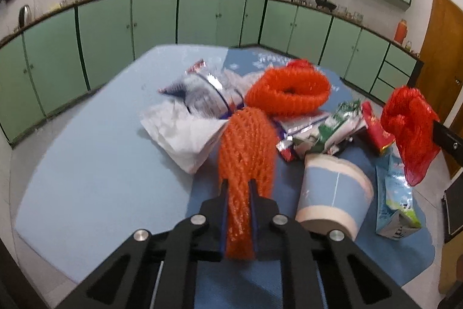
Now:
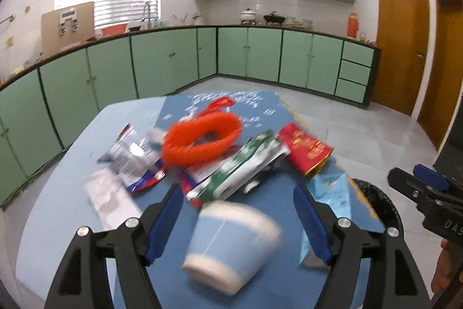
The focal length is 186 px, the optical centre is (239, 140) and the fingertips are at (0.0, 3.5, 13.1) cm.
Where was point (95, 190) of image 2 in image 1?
[162, 121]
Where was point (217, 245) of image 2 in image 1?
[339, 198]
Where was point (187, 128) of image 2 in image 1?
[285, 75]
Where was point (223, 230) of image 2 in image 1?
[340, 184]
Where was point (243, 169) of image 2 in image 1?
[343, 129]
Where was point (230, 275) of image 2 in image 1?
[354, 227]
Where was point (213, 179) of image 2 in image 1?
[321, 131]
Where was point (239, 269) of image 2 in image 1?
[358, 223]
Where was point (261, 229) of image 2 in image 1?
[366, 188]
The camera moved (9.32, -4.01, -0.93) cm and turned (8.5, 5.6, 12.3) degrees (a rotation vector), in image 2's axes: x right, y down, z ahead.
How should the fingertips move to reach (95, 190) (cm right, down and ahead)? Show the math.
In image 1: (162, 121)
Lens distortion: too large to triangulate
Estimated depth ≈ 18.6 cm
Right of the camera ≈ -19.2 cm
Down from the camera ≈ 6.7 cm
From the fingertips = (right, down, depth) - fingertips = (-19.2, 6.7, 18.6) - (0.0, 3.5, 13.1) = (-19.2, 3.2, 5.5) cm
If I closed now, would that point be between the fingertips? no
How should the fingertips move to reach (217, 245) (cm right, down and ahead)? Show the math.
In image 1: (339, 198)
Lens distortion: too large to triangulate
Estimated depth ≈ 13.0 cm
Right of the camera ≈ -1.7 cm
Down from the camera ≈ 8.3 cm
From the fingertips = (right, down, depth) - fingertips = (-1.7, 8.3, 13.0) - (0.0, 3.5, 13.1) = (-1.7, 4.8, -0.1) cm
If I closed now, would that point be between the fingertips? no
